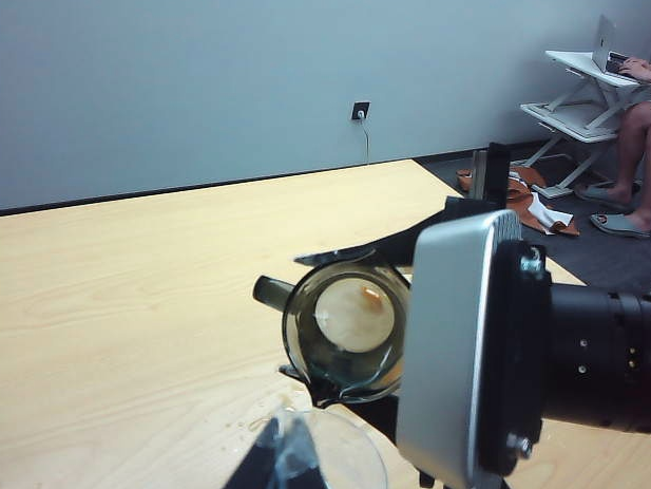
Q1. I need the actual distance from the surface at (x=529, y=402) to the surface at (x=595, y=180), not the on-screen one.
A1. From the surface at (x=529, y=402) to the surface at (x=595, y=180) it is 349 cm.

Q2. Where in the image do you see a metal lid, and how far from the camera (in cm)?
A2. I can't spot any metal lid.

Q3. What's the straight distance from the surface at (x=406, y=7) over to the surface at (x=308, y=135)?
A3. The real-world distance between the surface at (x=406, y=7) and the surface at (x=308, y=135) is approximately 71 cm.

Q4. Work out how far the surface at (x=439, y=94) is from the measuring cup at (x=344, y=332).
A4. The vector from the surface at (x=439, y=94) to the measuring cup at (x=344, y=332) has a length of 258 cm.

